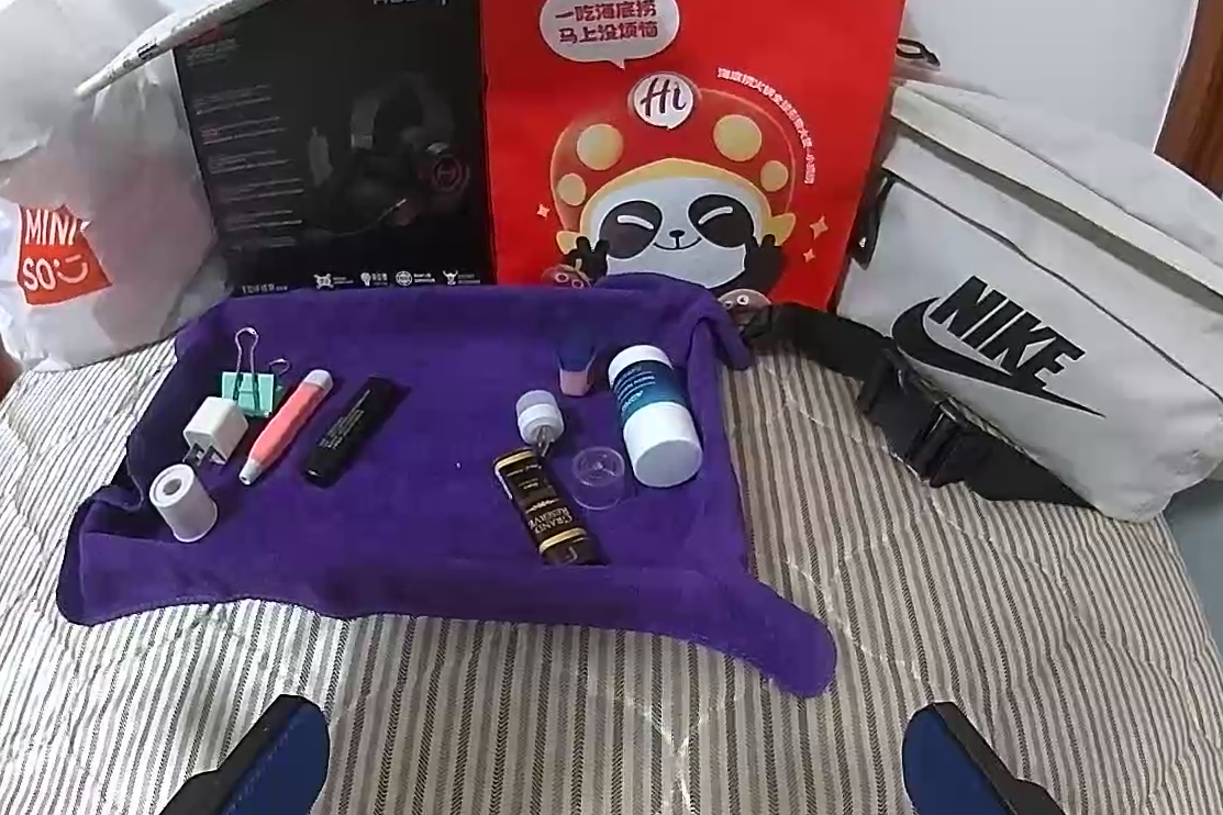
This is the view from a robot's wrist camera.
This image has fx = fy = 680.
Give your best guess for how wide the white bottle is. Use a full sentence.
A gripper closing on the white bottle needs an opening of about 1.3 inches.
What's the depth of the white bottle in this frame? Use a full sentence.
The distance between the lens and the white bottle is 12.6 inches.
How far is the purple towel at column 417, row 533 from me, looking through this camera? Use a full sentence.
Seen from the camera, the purple towel at column 417, row 533 lies at a depth of 12.7 inches.
